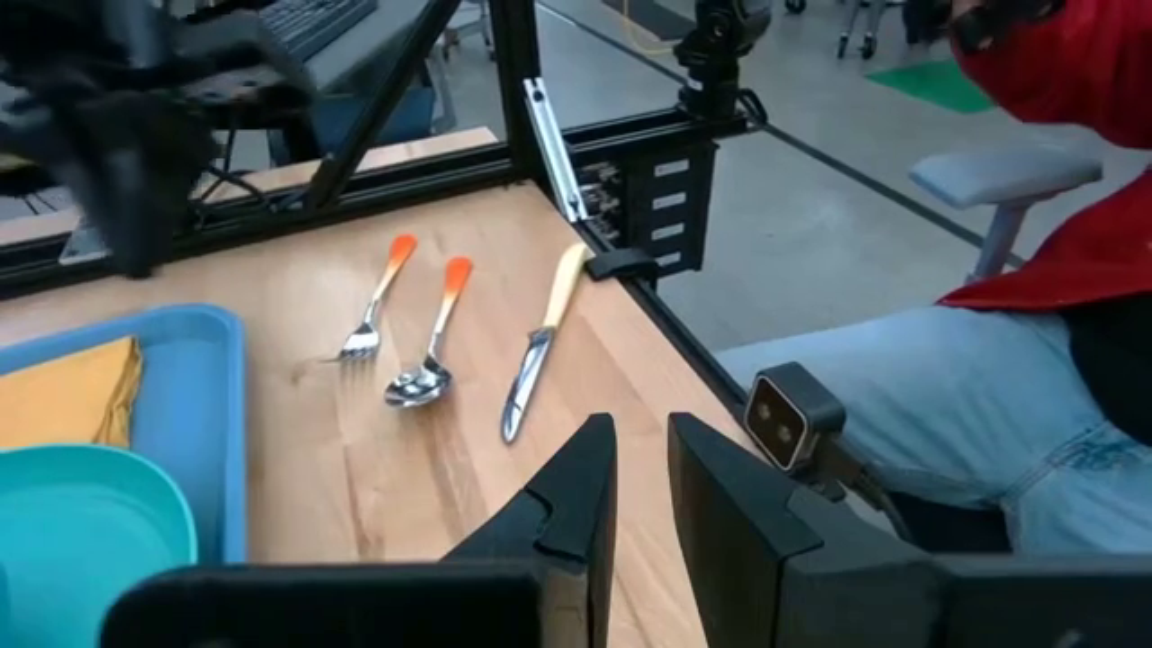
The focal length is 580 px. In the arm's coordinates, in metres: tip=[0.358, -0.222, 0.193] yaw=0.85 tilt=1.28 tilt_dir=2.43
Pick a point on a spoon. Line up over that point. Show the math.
Spoon: pixel (422, 384)
Going straight down, the gripper lands: below the picture
Error right in the picture ≈ -0.120 m
Error up in the picture ≈ 0.210 m
Picture right, in the arm's axes = (cos(yaw), sin(yaw)) = (cos(0.85), sin(0.85)) = (0.660, 0.751)
Picture up, in the arm's axes = (-sin(yaw), cos(yaw)) = (-0.751, 0.660)
Move = error right × picture right + error up × picture up = -0.120 × (0.660, 0.751) + 0.210 × (-0.751, 0.660) = (-0.237, 0.048) m
Target = tip + move = (0.358, -0.222) + (-0.237, 0.048) = (0.121, -0.174) m
Distance to move = √((-0.237)² + 0.048²) = 0.242 m
Lined up already (within 0.02 m)? 0.242 ≥ 0.02, so no
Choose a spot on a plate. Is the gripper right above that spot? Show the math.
Plate: pixel (98, 528)
Going straight down, the gripper lands: below the picture
Error right in the picture ≈ -0.279 m
Error up in the picture ≈ 0.110 m
Picture right, in the arm's axes = (cos(yaw), sin(yaw)) = (cos(0.85), sin(0.85)) = (0.660, 0.751)
Picture up, in the arm's axes = (-sin(yaw), cos(yaw)) = (-0.751, 0.660)
Move = error right × picture right + error up × picture up = -0.279 × (0.660, 0.751) + 0.110 × (-0.751, 0.660) = (-0.267, -0.137) m
Target = tip + move = (0.358, -0.222) + (-0.267, -0.137) = (0.091, -0.359) m
Distance to move = √((-0.267)² + (-0.137)²) = 0.300 m
Lined up (within 0.02 m)? 0.300 ≥ 0.02, so no
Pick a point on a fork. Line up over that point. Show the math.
Fork: pixel (362, 344)
Going straight down, the gripper lands: below the picture
Error right in the picture ≈ -0.175 m
Error up in the picture ≈ 0.260 m
Picture right, in the arm's axes = (cos(yaw), sin(yaw)) = (cos(0.85), sin(0.85)) = (0.660, 0.751)
Picture up, in the arm's axes = (-sin(yaw), cos(yaw)) = (-0.751, 0.660)
Move = error right × picture right + error up × picture up = -0.175 × (0.660, 0.751) + 0.260 × (-0.751, 0.660) = (-0.311, 0.040) m
Target = tip + move = (0.358, -0.222) + (-0.311, 0.040) = (0.047, -0.182) m
Distance to move = √((-0.311)² + 0.040²) = 0.314 m
Lined up already (within 0.02 m)? 0.314 ≥ 0.02, so no
